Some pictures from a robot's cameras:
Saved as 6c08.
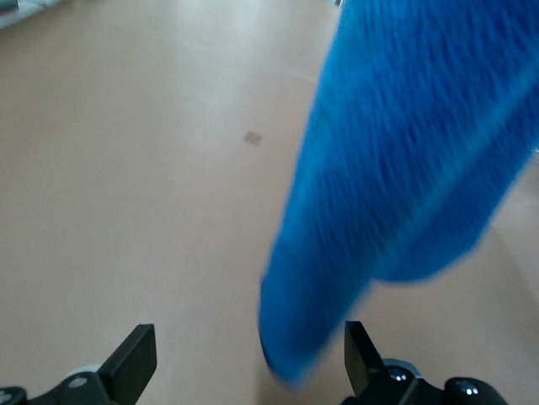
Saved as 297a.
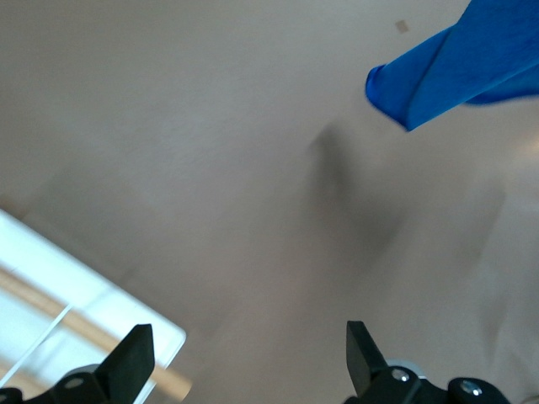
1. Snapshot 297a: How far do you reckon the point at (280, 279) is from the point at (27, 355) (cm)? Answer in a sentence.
A string stretched from the point at (280, 279) to the point at (27, 355) would measure 27 centimetres.
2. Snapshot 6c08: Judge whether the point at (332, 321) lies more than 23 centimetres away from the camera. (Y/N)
N
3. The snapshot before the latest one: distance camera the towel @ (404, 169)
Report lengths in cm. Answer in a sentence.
The camera sees the towel @ (404, 169) at a depth of 11 centimetres.
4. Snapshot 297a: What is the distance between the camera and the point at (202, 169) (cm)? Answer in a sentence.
Seen from the camera, the point at (202, 169) lies at a depth of 42 centimetres.
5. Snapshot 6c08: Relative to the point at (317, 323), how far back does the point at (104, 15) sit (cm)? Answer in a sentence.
Measured from the camera, the point at (104, 15) sits behind the point at (317, 323) by 55 centimetres.
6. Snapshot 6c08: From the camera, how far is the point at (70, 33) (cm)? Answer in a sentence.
The camera is separated from the point at (70, 33) by 60 centimetres.
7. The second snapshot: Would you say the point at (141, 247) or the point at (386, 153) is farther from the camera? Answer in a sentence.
Comparing the point at (141, 247) with the point at (386, 153), the object at greater depth is the point at (386, 153).
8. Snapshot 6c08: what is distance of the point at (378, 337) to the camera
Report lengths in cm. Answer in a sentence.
Relative to the camera, the point at (378, 337) sits at a depth of 33 centimetres.
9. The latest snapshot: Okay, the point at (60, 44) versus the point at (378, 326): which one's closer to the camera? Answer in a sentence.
The point at (60, 44) and the point at (378, 326) differ in depth, and the closer of them is the point at (60, 44).
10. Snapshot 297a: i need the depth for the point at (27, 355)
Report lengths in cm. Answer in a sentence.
The estimated depth of the point at (27, 355) from the camera is 27 centimetres.
